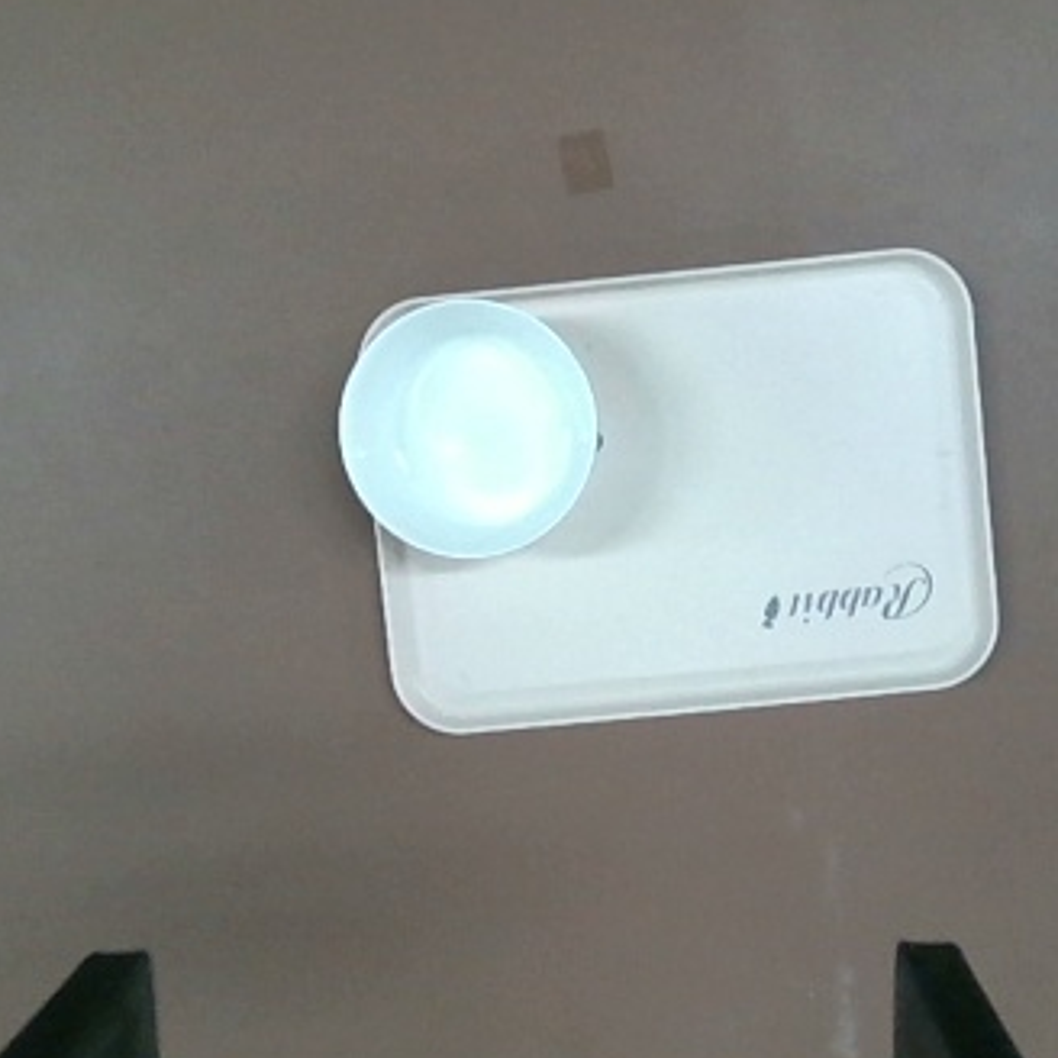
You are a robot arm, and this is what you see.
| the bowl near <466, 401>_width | 11.9 cm |
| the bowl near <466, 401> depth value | 61.3 cm |
